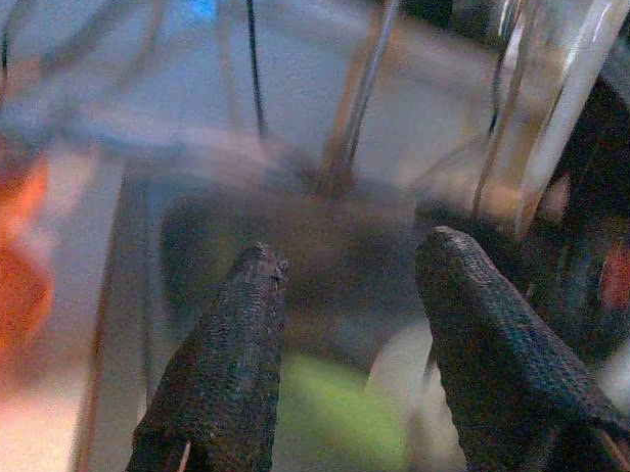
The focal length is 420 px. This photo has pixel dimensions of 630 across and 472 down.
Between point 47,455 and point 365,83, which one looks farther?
point 365,83

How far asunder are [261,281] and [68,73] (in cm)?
46.4

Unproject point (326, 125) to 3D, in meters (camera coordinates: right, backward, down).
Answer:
(0.016, -0.560, -0.150)

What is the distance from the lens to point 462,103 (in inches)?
24.53

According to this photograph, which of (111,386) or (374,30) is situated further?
(374,30)

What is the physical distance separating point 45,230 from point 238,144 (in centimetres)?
29.3

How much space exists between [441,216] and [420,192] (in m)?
0.079

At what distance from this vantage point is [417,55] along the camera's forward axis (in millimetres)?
561

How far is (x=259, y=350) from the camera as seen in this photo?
0.219ft

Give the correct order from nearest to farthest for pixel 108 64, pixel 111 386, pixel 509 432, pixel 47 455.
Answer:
pixel 509 432 → pixel 47 455 → pixel 111 386 → pixel 108 64

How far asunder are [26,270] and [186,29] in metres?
0.339

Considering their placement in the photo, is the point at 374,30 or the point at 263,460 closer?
the point at 263,460

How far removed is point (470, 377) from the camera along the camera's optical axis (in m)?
0.071

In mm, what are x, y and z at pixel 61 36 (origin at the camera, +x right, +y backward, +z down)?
(-251, -409, -198)

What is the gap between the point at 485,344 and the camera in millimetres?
68

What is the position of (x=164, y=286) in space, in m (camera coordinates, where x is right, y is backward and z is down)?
(-0.093, -0.257, 0.031)

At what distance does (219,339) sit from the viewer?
0.218ft

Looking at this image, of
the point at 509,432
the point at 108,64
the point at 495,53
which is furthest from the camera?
the point at 495,53

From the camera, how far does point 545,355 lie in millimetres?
62

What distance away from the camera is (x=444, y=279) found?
8.8 cm

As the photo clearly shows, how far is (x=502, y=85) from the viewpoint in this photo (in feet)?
1.994

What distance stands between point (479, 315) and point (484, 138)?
2.200ft
